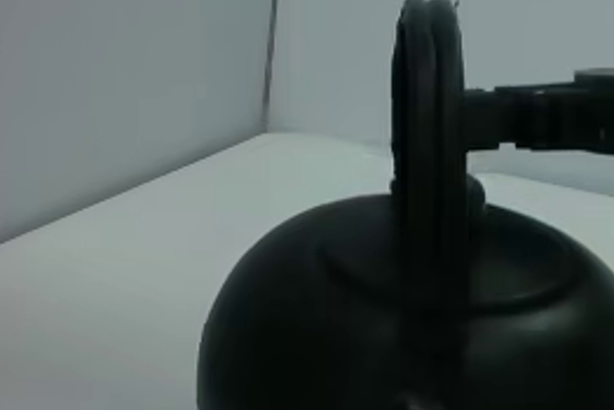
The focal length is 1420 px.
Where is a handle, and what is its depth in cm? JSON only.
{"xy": [427, 52], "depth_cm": 37.1}
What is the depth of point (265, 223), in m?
0.709
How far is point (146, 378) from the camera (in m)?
0.524
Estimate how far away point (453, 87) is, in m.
0.370
